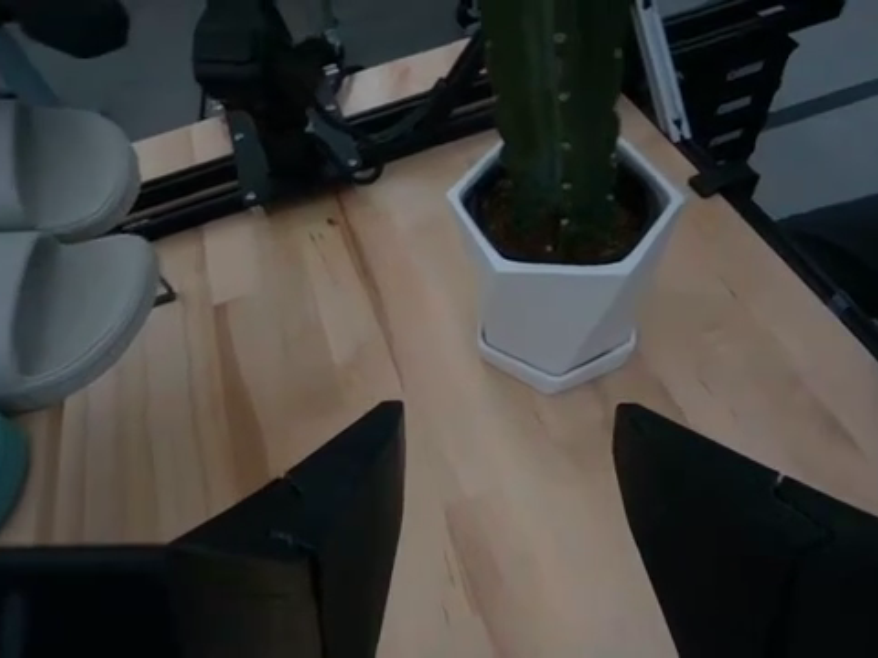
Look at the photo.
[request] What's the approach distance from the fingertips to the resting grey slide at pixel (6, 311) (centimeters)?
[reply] 19 centimeters
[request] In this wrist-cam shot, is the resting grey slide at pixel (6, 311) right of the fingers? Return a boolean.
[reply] false
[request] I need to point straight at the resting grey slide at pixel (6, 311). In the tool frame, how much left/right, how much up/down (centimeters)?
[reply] 24 centimeters left, then 4 centimeters down
